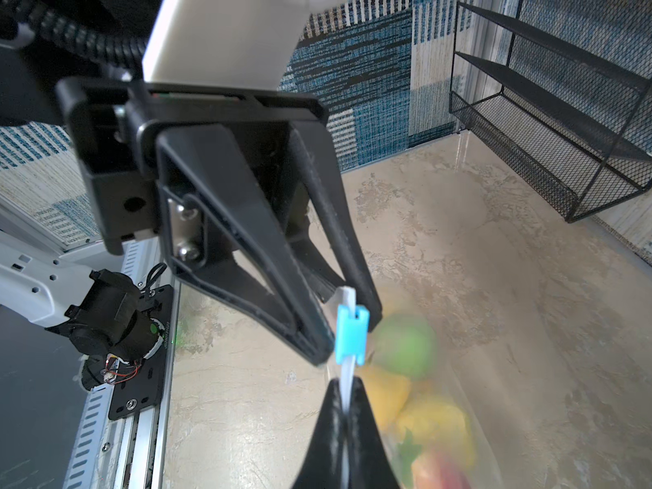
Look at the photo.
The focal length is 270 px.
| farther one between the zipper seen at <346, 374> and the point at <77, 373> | the point at <77, 373> |
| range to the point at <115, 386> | 0.436 meters |
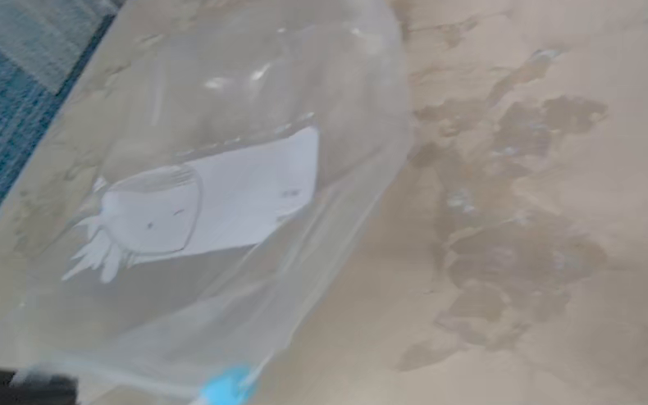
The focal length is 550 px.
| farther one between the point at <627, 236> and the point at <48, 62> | the point at <48, 62> |
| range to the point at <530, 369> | 0.240 meters |
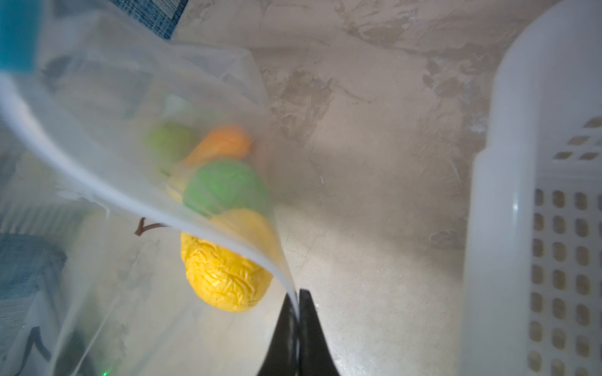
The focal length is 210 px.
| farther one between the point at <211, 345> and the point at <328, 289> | the point at <211, 345> |
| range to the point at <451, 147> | 0.176 meters |
